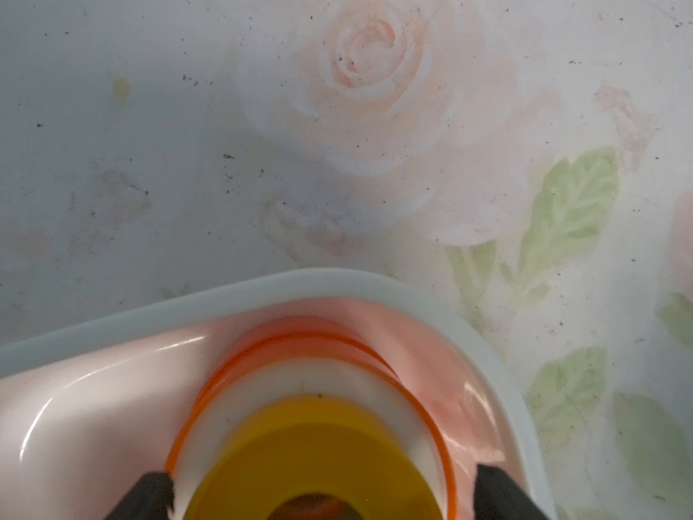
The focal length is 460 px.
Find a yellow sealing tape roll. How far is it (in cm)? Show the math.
Position in the image: (310, 444)
Edge pixels: (194, 496), (433, 496)
Size in pixels = 433 − 194 = 239 px
Real size ≈ 4.6 cm
Depth = focal length × real size ÷ size in pixels = 460 × 4.6 ÷ 239 = 8.9 cm
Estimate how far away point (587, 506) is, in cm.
16.9
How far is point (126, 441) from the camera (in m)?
0.15
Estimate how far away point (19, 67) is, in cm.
15.1
